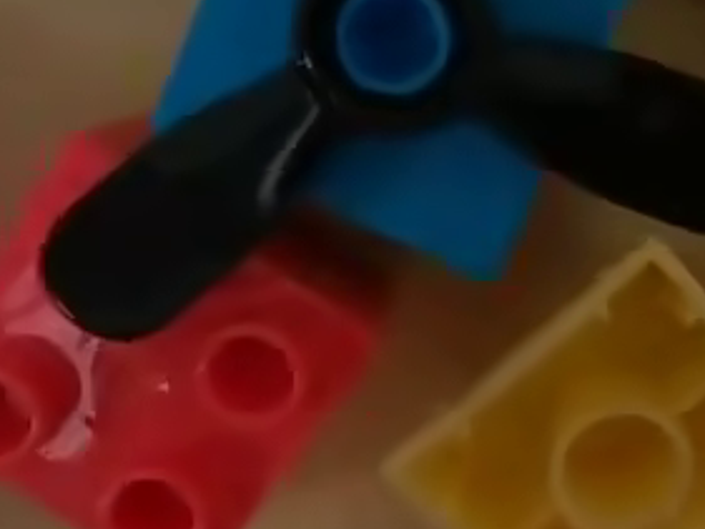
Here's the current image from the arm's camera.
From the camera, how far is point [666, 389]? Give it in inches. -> 3.5 in
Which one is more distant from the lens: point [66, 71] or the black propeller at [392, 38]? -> point [66, 71]
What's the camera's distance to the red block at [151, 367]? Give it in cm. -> 9.4 cm
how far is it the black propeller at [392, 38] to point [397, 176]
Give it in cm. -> 1.3 cm
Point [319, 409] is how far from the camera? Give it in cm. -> 9.3 cm
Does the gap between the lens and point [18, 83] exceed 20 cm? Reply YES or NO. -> NO
